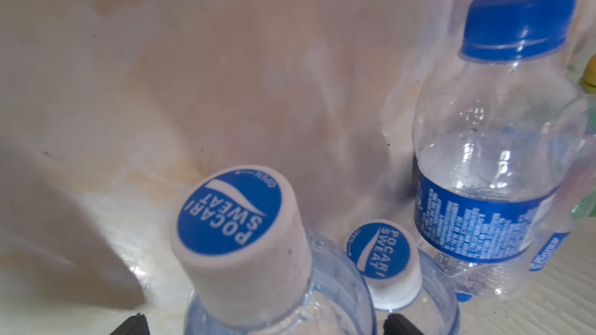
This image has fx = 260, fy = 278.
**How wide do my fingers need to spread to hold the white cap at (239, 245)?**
Maybe 1.0 inches.

